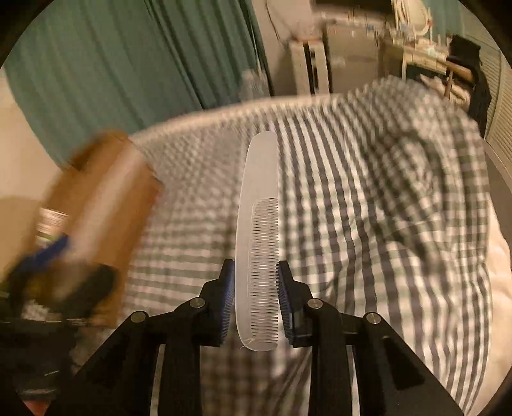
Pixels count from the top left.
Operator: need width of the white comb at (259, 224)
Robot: The white comb at (259, 224): about 1.0 in.
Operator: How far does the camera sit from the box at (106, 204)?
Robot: Depth: 7.8 in.
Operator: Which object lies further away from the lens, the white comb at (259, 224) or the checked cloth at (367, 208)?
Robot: The farther one is the checked cloth.
